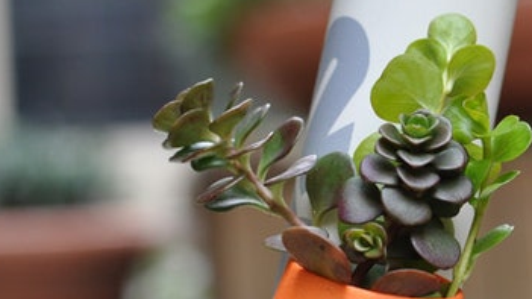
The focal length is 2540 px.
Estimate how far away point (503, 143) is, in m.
0.573
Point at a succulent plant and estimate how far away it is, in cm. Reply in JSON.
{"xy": [381, 178], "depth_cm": 55.9}
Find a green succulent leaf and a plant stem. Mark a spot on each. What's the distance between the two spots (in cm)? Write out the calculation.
Green succulent leaf: pixel (328, 182), depth ≈ 56.9 cm
Plant stem: pixel (467, 249), depth ≈ 58.2 cm
Offset in the image plane ≈ 3.5 cm
Depth offset = 58.2 − 56.9 = 1.3 cm
Distance = √(offset in the image plane² + depth offset²) = √(3.5² + 1.3²) = 3.7 cm
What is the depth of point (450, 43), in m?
0.574
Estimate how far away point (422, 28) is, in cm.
59.6
